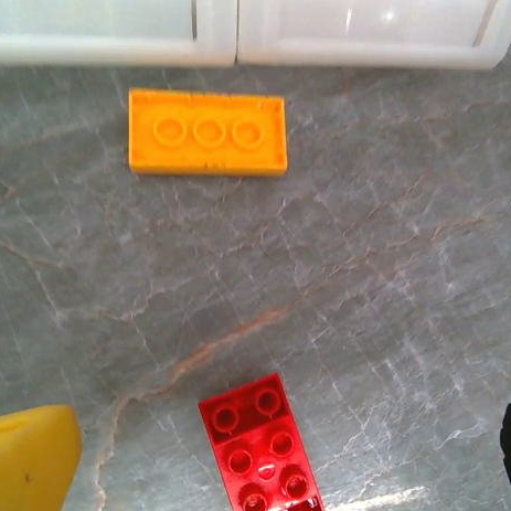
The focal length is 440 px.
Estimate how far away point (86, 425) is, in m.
0.164
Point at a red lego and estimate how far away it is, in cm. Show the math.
Pixel: (265, 453)
Endpoints: (222, 477), (304, 450)
Size in the image = sqrt((304 - 222)**2 + (477 - 450)**2) = 86 px
Physical size ~ 3.1 cm
Depth = focal length * physical size / size in the image = 440 * 3.1 / 86 = 15.9 cm
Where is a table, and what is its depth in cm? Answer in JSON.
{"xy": [429, 277], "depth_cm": 20.3}
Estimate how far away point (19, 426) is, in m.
0.081
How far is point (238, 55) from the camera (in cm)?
16.5
